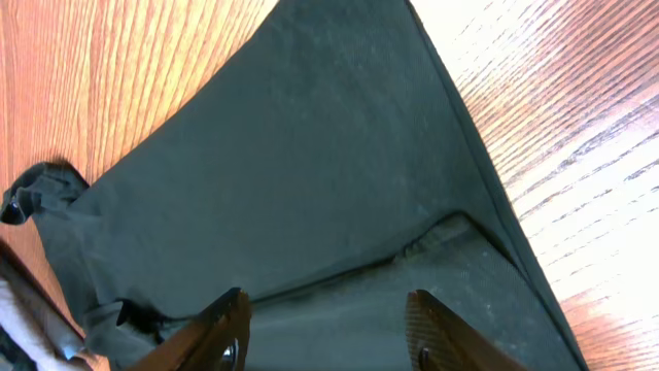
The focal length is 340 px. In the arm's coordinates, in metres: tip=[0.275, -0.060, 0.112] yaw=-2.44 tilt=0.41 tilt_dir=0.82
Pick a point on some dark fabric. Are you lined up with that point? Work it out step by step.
Dark fabric: pixel (316, 159)
Going straight down, the gripper lands at: (410, 156)
Offset right in the image ≈ -0.061 m
Offset up in the image ≈ -0.013 m
Image right, in the arm's axes = (cos(yaw), sin(yaw)) = (cos(-2.44), sin(-2.44)) = (-0.764, -0.645)
Image up, in the arm's axes = (-sin(yaw), cos(yaw)) = (0.645, -0.764)
Move = offset right * image right + offset up * image up = -0.061 * (-0.764, -0.645) + (-0.013) * (0.645, -0.764) = (0.038, 0.049) m
Goal = tip + move = (0.275, -0.060) + (0.038, 0.049) = (0.313, -0.011) m
Length of the move = sqrt(0.038^2 + 0.049^2) = 0.062 m
Lined up (within 0.02 m)? 0.062 >= 0.02, so no
